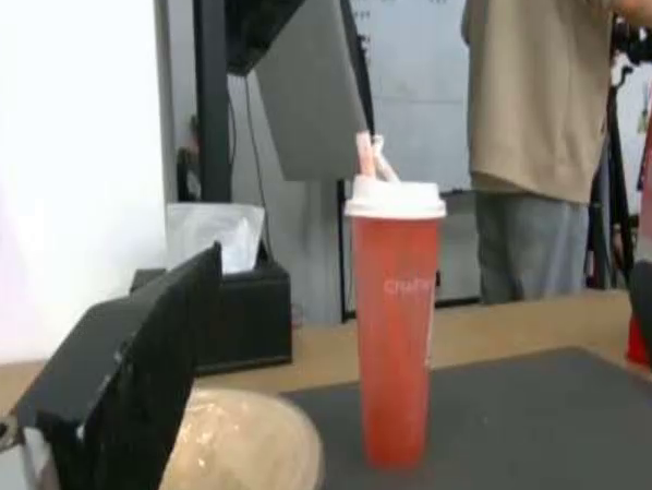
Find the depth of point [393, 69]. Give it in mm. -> 2923
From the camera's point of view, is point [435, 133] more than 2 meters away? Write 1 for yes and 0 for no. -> 1
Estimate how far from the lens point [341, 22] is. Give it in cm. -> 171.0
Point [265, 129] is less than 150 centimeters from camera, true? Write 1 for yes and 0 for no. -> 0
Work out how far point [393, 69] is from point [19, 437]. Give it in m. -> 2.968
